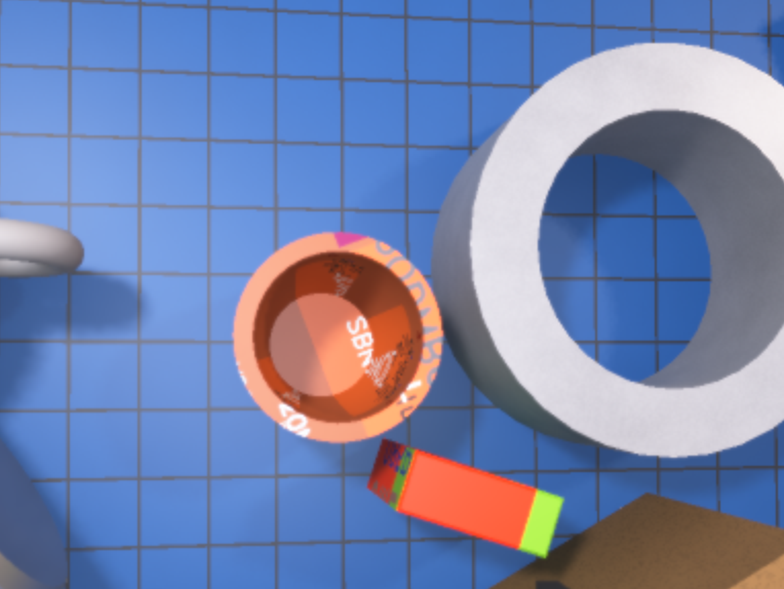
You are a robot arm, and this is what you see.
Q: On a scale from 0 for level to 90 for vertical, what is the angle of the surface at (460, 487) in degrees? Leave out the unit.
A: 0
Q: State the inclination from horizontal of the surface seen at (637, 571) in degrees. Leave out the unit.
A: 90
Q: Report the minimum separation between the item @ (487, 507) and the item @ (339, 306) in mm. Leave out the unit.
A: 8
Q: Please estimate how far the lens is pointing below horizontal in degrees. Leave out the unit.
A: 79
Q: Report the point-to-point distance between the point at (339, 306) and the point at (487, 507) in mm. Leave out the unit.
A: 81
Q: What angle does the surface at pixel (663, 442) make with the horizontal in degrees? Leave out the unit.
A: 0
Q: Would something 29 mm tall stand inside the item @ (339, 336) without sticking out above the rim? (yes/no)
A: yes
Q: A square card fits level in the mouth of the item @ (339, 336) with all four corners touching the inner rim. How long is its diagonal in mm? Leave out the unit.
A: 44
